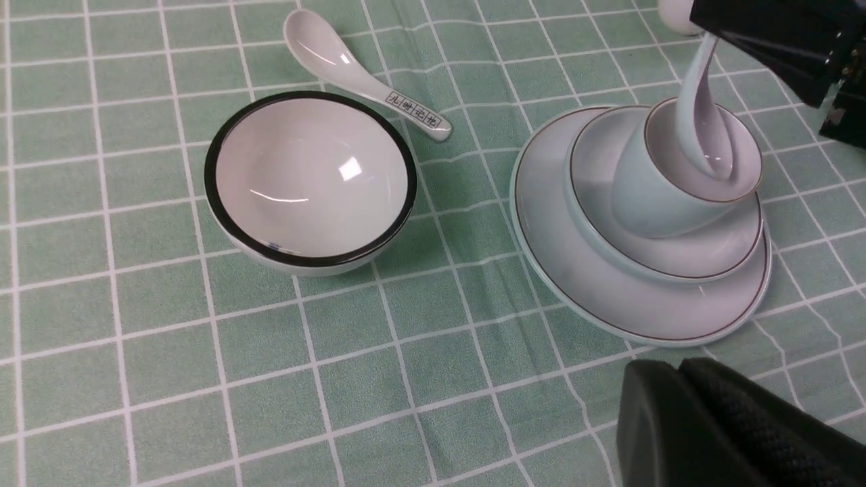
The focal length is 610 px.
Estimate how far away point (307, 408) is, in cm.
33.0
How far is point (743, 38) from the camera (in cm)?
28.5
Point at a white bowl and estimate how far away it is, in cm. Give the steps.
Position in the image: (311, 184)
Edge pixels: (212, 142), (404, 222)
Size in the image = sqrt((404 - 212)^2 + (222 - 142)^2) = 208 px
Actual size ≈ 11.2 cm
Distance = focal length * actual size / size in the image = 610 * 11.2 / 208 = 32.8 cm
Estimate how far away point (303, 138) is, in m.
0.360
